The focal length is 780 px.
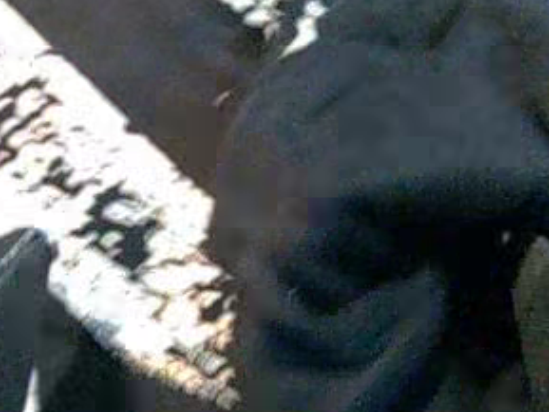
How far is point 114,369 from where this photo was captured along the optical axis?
0.115m

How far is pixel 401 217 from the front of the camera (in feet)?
0.331

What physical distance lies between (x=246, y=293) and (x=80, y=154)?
47mm

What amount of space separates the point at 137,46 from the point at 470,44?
61mm

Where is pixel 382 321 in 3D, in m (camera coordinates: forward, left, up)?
(0.103, -0.014, -0.015)

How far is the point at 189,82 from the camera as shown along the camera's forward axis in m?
0.138

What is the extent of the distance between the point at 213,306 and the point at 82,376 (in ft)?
0.074

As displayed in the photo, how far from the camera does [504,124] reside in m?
0.107

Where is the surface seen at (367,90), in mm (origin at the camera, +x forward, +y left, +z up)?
(113, -13, 17)

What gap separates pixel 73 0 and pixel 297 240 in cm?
7.9

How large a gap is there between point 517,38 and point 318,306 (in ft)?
0.170

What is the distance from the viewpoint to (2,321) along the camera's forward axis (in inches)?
3.69

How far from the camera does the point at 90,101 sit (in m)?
0.140

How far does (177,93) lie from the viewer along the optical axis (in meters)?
0.138

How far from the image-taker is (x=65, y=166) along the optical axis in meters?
0.135

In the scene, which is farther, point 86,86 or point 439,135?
point 86,86

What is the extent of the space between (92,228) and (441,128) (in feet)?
0.196

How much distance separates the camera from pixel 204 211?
0.124m

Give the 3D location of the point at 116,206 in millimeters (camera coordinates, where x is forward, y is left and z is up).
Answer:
(131, 27, 0)

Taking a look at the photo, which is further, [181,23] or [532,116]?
[181,23]
